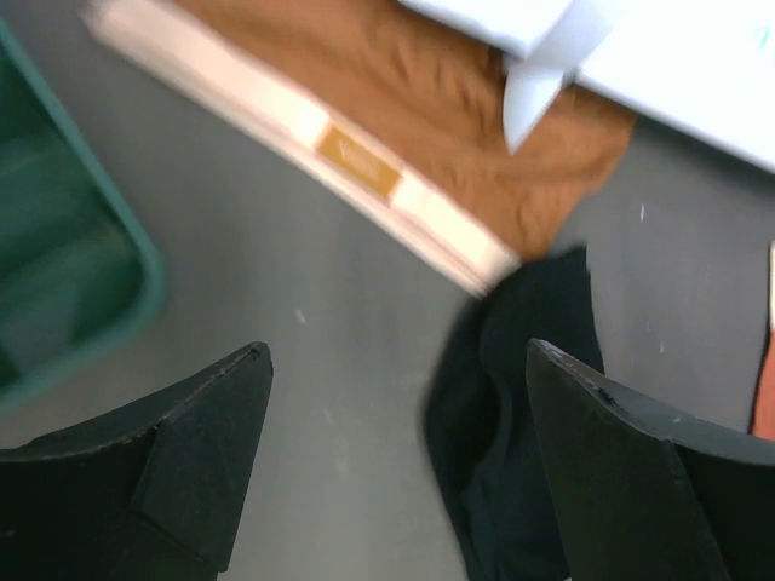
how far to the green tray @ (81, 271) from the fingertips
The gap is 20.4 centimetres.

